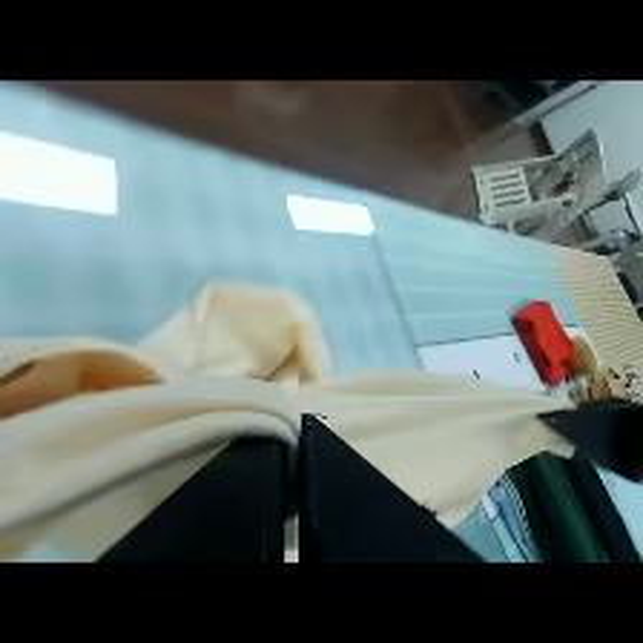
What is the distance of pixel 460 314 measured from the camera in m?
1.222

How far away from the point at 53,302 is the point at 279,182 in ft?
1.447

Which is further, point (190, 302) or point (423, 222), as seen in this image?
point (423, 222)

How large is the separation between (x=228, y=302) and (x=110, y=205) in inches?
5.69

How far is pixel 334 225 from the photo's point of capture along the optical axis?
3.245 feet

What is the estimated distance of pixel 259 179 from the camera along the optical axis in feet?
2.876

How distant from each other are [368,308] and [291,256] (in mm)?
162

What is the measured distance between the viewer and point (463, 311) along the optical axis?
124.3 cm

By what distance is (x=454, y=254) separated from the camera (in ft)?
4.391

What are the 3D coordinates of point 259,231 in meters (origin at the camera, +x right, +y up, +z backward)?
(-0.047, 0.121, -0.822)

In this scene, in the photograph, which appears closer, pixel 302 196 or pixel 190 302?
pixel 190 302

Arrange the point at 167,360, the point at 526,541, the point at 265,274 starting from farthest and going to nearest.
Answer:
the point at 526,541, the point at 265,274, the point at 167,360

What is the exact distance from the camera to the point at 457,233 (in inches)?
55.12

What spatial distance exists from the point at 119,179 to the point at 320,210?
366 mm

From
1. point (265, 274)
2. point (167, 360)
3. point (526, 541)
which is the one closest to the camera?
point (167, 360)

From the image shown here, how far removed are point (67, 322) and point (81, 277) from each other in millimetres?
47

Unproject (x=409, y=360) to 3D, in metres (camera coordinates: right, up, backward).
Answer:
(0.158, -0.040, -0.994)

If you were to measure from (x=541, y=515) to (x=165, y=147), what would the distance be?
77.6cm

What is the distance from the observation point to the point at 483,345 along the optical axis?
49.04 inches

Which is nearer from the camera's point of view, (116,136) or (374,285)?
(116,136)

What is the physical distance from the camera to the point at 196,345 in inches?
24.49

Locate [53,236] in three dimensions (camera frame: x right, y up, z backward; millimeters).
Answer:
(-204, 79, -571)

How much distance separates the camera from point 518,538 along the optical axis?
3.308 feet
